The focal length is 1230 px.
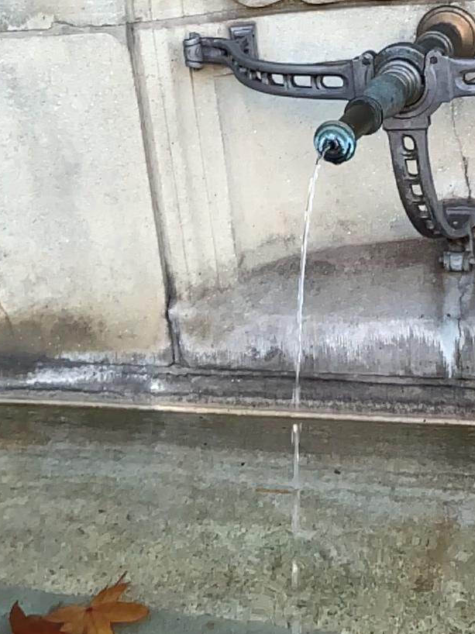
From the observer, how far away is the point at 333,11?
5.91 ft

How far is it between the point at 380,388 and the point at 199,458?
13.5 inches

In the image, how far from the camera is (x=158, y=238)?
195cm

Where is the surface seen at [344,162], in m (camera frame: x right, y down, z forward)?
(0.17, -0.24, 1.91)

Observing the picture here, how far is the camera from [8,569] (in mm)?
2153

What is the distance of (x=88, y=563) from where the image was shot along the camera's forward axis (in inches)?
83.4

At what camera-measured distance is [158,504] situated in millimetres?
2090

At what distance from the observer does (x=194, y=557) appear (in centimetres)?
201

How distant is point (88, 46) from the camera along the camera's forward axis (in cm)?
185

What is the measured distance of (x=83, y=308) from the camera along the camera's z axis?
2.03 m

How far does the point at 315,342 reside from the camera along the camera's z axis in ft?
6.23

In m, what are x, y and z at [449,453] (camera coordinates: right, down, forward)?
(0.33, 0.21, 1.91)

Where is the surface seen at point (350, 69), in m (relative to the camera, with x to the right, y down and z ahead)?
(0.15, -0.33, 1.64)
